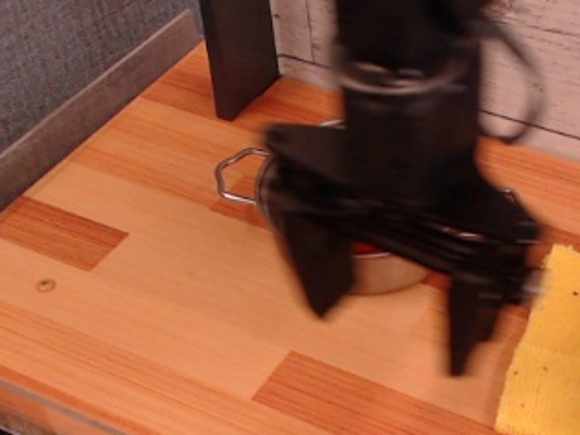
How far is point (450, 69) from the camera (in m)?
0.325
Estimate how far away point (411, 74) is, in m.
0.318
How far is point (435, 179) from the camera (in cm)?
35.5
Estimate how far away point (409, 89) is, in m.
0.317
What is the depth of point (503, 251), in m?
0.356
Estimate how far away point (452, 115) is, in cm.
34.8
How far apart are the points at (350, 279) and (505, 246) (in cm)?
8.5
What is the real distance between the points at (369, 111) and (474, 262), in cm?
5.8
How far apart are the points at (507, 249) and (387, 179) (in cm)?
4.5
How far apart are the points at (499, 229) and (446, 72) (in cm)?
5.1
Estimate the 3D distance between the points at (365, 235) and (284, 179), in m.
0.036
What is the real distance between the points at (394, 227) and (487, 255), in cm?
3.6
